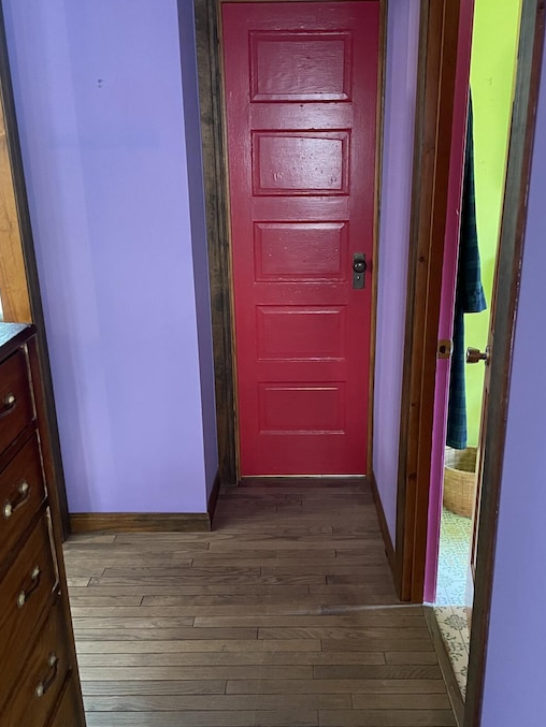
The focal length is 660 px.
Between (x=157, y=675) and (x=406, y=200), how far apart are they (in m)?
1.74

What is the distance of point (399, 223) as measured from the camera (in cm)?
242

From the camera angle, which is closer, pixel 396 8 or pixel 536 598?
pixel 536 598

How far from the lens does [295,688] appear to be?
1.94 metres

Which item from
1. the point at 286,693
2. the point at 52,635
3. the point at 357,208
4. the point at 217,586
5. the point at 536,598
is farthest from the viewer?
the point at 357,208

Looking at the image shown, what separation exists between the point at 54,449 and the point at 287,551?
3.41 ft

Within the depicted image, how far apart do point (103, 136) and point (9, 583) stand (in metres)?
1.81

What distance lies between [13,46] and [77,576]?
1954 mm

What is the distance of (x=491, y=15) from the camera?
2.82 m

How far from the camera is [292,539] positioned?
9.07 ft

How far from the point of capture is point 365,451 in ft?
10.6

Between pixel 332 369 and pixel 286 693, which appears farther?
pixel 332 369

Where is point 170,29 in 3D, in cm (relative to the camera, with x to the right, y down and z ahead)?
(-36, -118, 242)

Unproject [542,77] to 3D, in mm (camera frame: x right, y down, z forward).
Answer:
(422, -447, 1049)

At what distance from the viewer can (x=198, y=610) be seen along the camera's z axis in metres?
2.33

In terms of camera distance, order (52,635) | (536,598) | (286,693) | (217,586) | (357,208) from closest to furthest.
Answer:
(536,598), (52,635), (286,693), (217,586), (357,208)

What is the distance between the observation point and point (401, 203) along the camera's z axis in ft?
7.77

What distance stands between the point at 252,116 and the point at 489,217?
1.14 meters

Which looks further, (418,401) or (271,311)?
(271,311)

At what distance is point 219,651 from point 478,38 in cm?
266

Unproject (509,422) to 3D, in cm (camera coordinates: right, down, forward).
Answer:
(43, 11, 120)

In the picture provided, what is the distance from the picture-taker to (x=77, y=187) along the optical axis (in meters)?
2.54

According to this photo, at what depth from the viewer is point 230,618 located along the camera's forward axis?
2.28 metres
